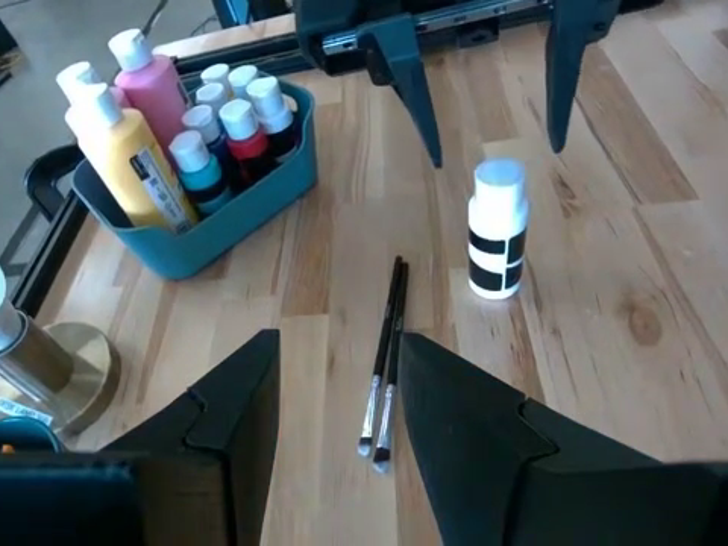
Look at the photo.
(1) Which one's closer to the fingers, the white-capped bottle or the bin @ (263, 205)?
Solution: white-capped bottle
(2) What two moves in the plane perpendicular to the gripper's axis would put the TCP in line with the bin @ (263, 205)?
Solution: 4.1 cm left and 3.2 cm down
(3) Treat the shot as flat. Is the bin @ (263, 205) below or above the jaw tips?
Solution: above
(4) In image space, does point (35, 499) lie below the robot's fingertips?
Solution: yes
